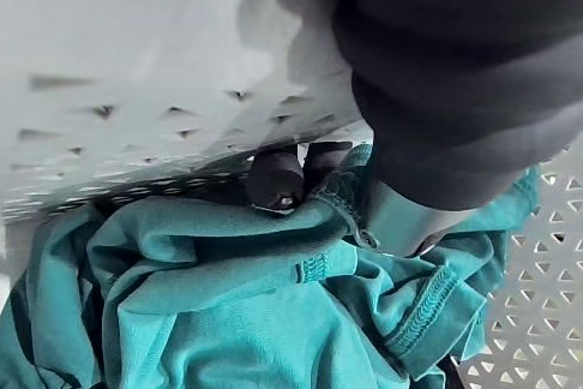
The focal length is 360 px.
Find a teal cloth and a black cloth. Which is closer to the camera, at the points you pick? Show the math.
Teal cloth: at (173, 321), depth: about 12.9 cm
Black cloth: at (493, 9), depth: about 4.8 cm
Depths: 4.8 < 12.9
Closer: black cloth
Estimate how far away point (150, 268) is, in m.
0.13
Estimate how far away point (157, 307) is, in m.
0.12
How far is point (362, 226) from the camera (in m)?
0.10
